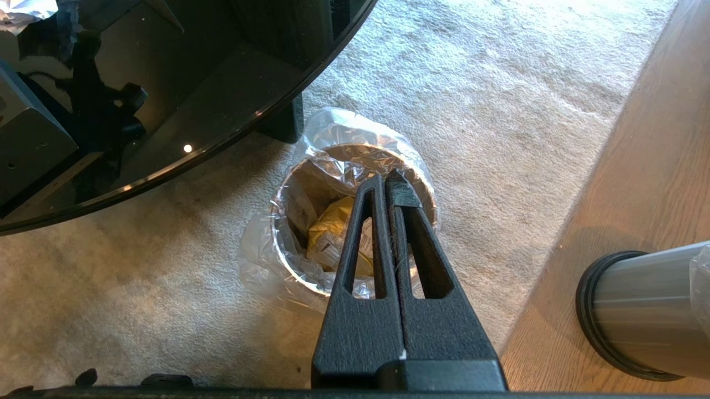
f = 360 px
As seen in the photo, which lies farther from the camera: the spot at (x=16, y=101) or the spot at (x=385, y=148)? spot at (x=385, y=148)
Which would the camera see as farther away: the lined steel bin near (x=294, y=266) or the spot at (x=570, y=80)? spot at (x=570, y=80)
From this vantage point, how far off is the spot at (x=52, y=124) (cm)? 29
